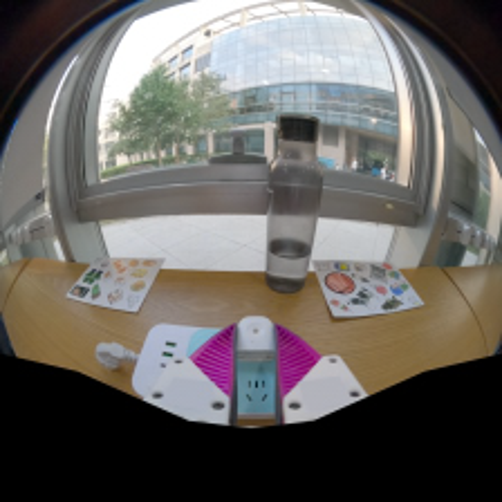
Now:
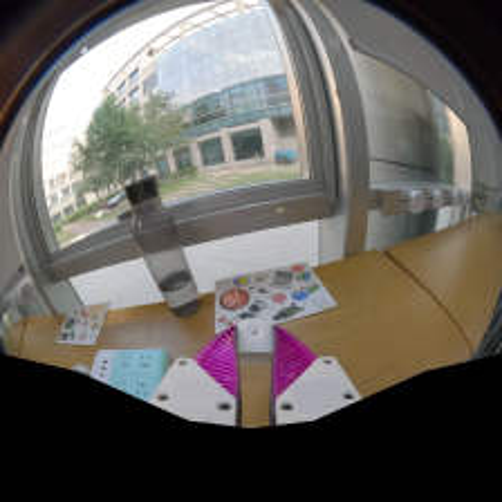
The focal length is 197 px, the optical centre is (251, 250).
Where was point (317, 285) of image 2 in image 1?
[406, 285]
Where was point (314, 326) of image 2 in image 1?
[413, 320]
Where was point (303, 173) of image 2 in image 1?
[399, 181]
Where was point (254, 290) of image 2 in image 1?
[356, 277]
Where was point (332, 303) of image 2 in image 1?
[421, 302]
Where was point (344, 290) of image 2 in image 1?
[425, 293]
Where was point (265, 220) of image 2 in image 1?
[370, 212]
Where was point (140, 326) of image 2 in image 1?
[219, 296]
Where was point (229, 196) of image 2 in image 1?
[349, 176]
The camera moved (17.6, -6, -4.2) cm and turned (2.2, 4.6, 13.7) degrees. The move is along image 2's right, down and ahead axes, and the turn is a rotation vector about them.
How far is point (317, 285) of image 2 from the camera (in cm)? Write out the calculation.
Match in image 1: (406, 285)
Lens distortion: too large to triangulate
Depth by eye ~ 36.8 cm
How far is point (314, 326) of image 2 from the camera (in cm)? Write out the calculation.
Match in image 1: (413, 320)
Lens distortion: too large to triangulate
Depth by eye ~ 28.8 cm
